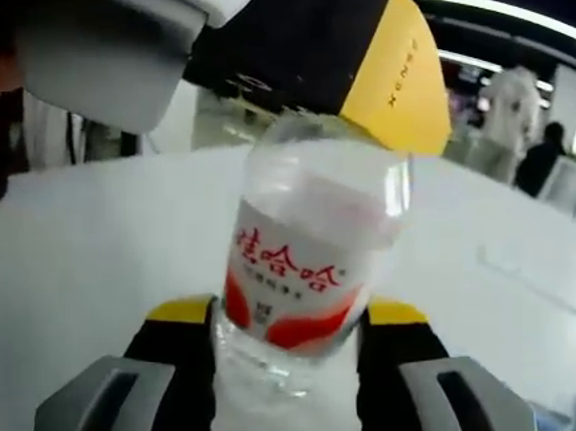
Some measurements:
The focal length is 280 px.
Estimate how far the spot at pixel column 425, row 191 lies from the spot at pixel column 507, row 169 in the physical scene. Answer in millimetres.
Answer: About 2186 millimetres.
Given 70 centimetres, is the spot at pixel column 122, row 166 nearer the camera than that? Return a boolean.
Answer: True
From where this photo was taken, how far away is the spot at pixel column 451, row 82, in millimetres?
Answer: About 2529 millimetres.
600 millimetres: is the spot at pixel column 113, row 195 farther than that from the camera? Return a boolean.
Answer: False
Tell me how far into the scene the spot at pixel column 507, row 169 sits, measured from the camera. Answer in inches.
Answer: About 74.0 inches.
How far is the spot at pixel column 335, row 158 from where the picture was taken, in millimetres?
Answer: About 72 millimetres.
